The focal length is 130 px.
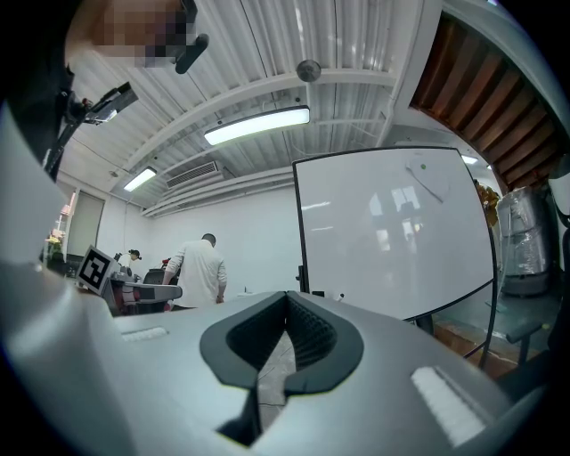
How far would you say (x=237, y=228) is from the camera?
101.68 inches

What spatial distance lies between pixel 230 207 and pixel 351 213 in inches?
104.20

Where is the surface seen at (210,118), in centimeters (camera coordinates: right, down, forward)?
(-97.2, -138.5, 130.2)

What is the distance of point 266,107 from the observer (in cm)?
128.6

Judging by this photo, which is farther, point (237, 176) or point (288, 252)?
point (237, 176)

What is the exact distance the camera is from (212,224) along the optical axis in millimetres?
2740

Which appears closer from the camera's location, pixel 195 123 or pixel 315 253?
pixel 315 253

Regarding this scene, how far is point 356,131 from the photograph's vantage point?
162.3cm

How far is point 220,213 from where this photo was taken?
2758 millimetres

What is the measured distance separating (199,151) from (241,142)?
2.472ft

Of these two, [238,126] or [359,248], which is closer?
[359,248]

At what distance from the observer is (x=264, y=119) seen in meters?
1.162

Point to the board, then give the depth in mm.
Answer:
[392,231], 519 mm

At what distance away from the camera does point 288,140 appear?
1846 mm

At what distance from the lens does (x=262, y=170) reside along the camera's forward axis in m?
2.552

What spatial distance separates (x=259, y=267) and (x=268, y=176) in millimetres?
1603

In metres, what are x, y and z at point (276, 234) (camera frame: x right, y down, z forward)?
(-0.181, 0.150, 2.374)

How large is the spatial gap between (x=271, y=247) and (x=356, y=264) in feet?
6.258
